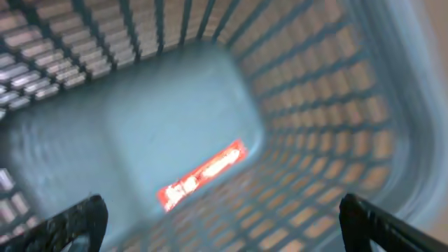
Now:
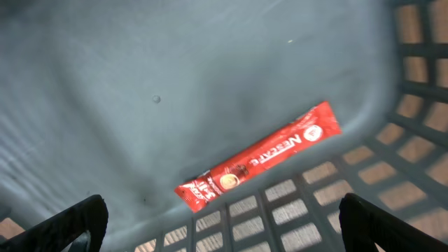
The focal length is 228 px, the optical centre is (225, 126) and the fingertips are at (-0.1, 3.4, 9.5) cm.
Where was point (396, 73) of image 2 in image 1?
[265, 126]
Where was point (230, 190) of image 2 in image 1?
[191, 192]
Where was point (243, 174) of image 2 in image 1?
[198, 180]
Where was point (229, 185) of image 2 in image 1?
[190, 188]
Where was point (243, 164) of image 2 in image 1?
[198, 174]
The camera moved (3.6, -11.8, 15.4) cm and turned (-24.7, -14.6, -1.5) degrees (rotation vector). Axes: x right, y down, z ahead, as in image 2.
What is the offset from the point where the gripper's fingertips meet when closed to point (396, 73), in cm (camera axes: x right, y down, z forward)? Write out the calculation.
In image 1: (265, 126)
Lens distortion: small
With the camera's turn undone = (265, 126) rotated by (24.7, 14.6, 1.5) degrees = (340, 18)
Shift in x = 340 - 396 = -56 px
Pixels from centre = 340 - 225 = 115 px
Depth = (focal length * move right - pixels from centre * move ahead) / shift = (228 * 3.6 - 115 * 15.4) / (-56) = (820.8 - 1771) / (-56) = -950.2 / (-56) = 17.0 cm
Right of the camera ~ 13.0 cm
Down from the camera ~ -4.0 cm
Offset = (right, down, depth) - fingertips = (13.0, -4.0, 17.0) - (-0.1, 3.4, 9.5) = (13.1, -7.4, 7.5) cm
Between the fingers? no
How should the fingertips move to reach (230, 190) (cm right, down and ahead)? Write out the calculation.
In image 1: (191, 192)
Lens distortion: small
With the camera's turn undone = (191, 192) rotated by (24.7, 14.6, 1.5) degrees = (250, 91)
Shift in y = 91 - 190 = -99 px
Pixels from centre = 91 - 126 = -35 px
Depth = (focal length * move down - pixels from centre * move ahead) / shift = (228 * (-11.8) - (-35) * 15.4) / (-99) = (-2690.4 - (-539)) / (-99) = -2151.4 / (-99) = 21.7 cm
Right of the camera = (x - centre x) * depth / focal length = (230 - 225) * 21.7 / 228 = 0.5 cm
Down from the camera = (y - centre y) * depth / focal length = (190 - 126) * 21.7 / 228 = 6.1 cm
Offset = (right, down, depth) - fingertips = (0.5, 6.1, 21.7) - (-0.1, 3.4, 9.5) = (0.6, 2.7, 12.2) cm
Between the fingers? no
